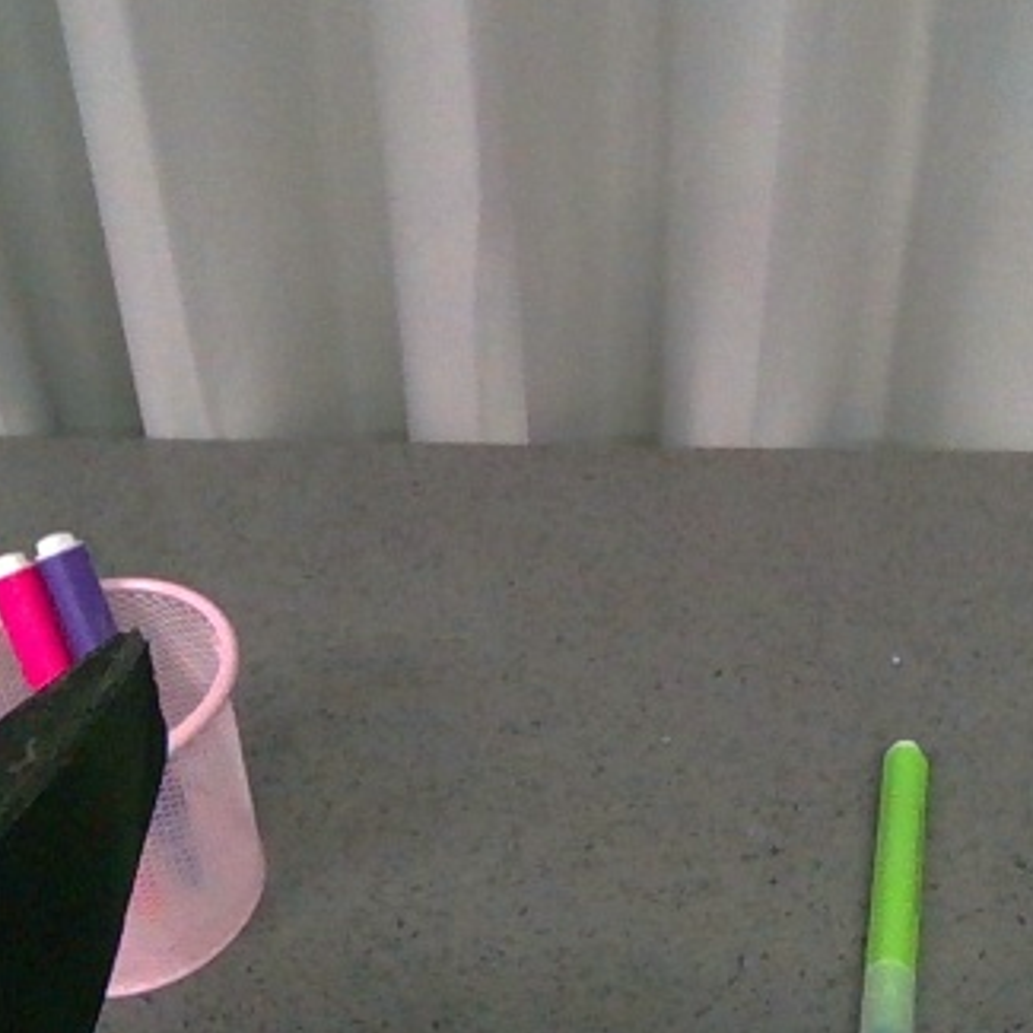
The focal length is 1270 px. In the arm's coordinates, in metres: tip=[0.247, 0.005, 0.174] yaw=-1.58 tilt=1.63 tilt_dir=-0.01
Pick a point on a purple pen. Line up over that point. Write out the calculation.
Purple pen: at (65, 567)
Spot straight below the gripper: below the picture
Offset right in the picture ~ -0.150 m
Offset up in the picture ~ 0.210 m
Picture right, in the arm's axes = (cos(yaw), sin(yaw)) = (cos(-1.58), sin(-1.58)) = (-0.009, -1.000)
Picture up, in the arm's axes = (-sin(yaw), cos(yaw)) = (1.000, -0.009)
Move = offset right * picture right + offset up * picture up = -0.150 * (-0.009, -1.000) + 0.210 * (1.000, -0.009) = (0.211, 0.148) m
New position = tip + move = (0.247, 0.005) + (0.211, 0.148) = (0.458, 0.153) m
Distance to move = sqrt(0.211**2 + 0.148**2) = 0.258 m
Already lined up (within 0.02 m)? 0.258 >= 0.02, so no
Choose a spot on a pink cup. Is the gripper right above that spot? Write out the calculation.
Pink cup: at (198, 878)
Spot straight below the gripper: below the picture
Offset right in the picture ~ -0.122 m
Offset up in the picture ~ 0.185 m
Picture right, in the arm's axes = (cos(yaw), sin(yaw)) = (cos(-1.58), sin(-1.58)) = (-0.009, -1.000)
Picture up, in the arm's axes = (-sin(yaw), cos(yaw)) = (1.000, -0.009)
Move = offset right * picture right + offset up * picture up = -0.122 * (-0.009, -1.000) + 0.185 * (1.000, -0.009) = (0.186, 0.120) m
New position = tip + move = (0.247, 0.005) + (0.186, 0.120) = (0.433, 0.125) m
Distance to move = sqrt(0.186**2 + 0.120**2) = 0.221 m
Lined up (within 0.02 m)? 0.221 >= 0.02, so no
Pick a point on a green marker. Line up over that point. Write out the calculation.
Green marker: at (907, 773)
Spot straight below the gripper: below the picture
Offset right in the picture ~ 0.106 m
Offset up in the picture ~ 0.259 m
Picture right, in the arm's axes = (cos(yaw), sin(yaw)) = (cos(-1.58), sin(-1.58)) = (-0.009, -1.000)
Picture up, in the arm's axes = (-sin(yaw), cos(yaw)) = (1.000, -0.009)
Move = offset right * picture right + offset up * picture up = 0.106 * (-0.009, -1.000) + 0.259 * (1.000, -0.009) = (0.258, -0.108) m
New position = tip + move = (0.247, 0.005) + (0.258, -0.108) = (0.505, -0.103) m
Distance to move = sqrt(0.258**2 + (-0.108)**2) = 0.280 m
Already lined up (within 0.02 m)? 0.280 >= 0.02, so no
